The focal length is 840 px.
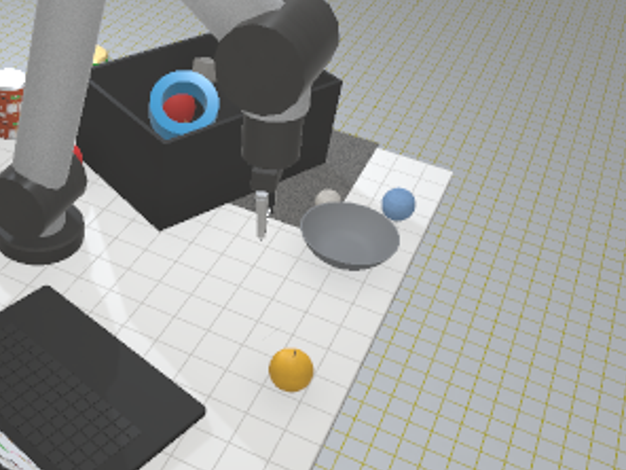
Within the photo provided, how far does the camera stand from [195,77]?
1.40m

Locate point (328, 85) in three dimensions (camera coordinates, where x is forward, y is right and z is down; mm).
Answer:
(1466, 24, -253)

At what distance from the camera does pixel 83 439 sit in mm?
1002

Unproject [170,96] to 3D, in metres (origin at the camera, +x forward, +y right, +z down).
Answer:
(1.428, -0.244, -0.238)

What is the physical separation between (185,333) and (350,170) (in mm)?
532

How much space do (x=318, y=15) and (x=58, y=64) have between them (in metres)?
0.34

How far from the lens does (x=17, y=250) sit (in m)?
1.22

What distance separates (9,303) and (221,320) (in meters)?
0.31

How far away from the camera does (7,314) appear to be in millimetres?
1141

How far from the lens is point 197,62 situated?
1.52 meters

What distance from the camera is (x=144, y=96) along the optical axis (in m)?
1.52

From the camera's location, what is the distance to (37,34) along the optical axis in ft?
3.38

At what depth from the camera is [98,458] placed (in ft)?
3.23

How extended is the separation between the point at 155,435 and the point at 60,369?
166 mm
